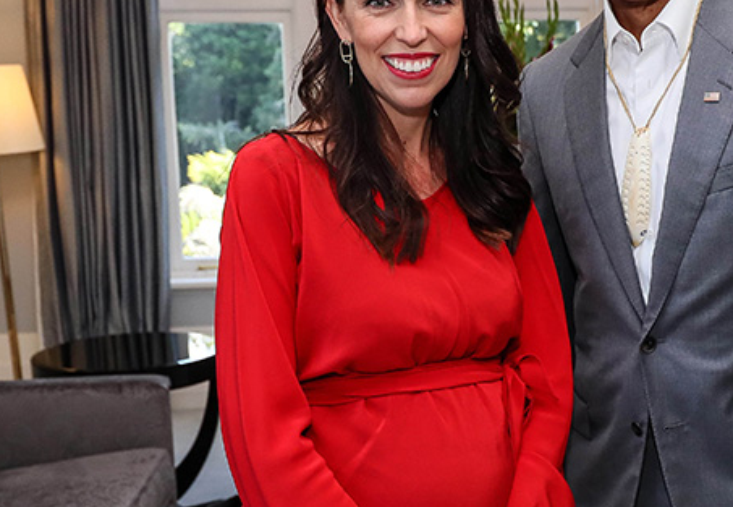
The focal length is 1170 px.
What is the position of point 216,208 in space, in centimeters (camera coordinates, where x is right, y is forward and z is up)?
(-67, 552, 20)

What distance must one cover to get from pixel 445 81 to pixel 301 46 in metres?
4.04

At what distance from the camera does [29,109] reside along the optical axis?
4665 mm

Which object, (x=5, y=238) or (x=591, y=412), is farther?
(x=5, y=238)

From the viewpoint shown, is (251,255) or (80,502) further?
(80,502)

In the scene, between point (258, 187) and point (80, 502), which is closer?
point (258, 187)

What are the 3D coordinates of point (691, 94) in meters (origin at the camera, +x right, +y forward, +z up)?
(0.39, 1.39, 0.19)

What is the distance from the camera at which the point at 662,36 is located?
1453 mm

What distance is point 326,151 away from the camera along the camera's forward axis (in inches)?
51.0

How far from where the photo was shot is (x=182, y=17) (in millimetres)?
5330

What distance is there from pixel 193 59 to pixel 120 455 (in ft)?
8.37

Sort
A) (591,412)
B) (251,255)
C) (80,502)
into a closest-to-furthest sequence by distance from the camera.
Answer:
(251,255), (591,412), (80,502)

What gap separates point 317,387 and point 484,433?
0.20 meters

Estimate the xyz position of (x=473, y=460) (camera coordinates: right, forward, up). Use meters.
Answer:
(0.12, 1.30, -0.23)

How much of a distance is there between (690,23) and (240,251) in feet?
2.11

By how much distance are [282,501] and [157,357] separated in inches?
105

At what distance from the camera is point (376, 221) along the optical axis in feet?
4.16

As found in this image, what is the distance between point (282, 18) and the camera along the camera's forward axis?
5.31 meters

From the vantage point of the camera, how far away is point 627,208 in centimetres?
145

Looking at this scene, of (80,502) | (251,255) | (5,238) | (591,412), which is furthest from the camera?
(5,238)

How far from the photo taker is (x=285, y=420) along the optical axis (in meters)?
1.21

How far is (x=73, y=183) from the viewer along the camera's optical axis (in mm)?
5165

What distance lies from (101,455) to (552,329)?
7.02ft
